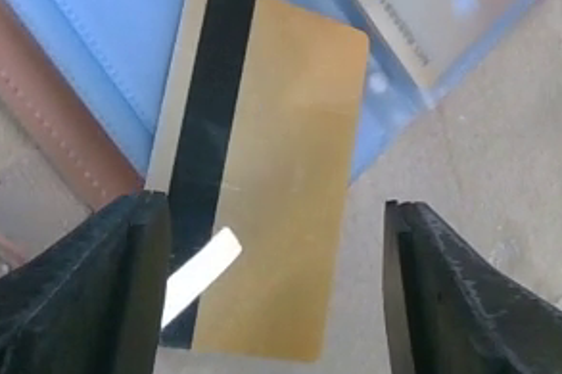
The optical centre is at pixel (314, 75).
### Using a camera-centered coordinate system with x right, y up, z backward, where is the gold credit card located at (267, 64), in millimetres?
-12, 3, -203

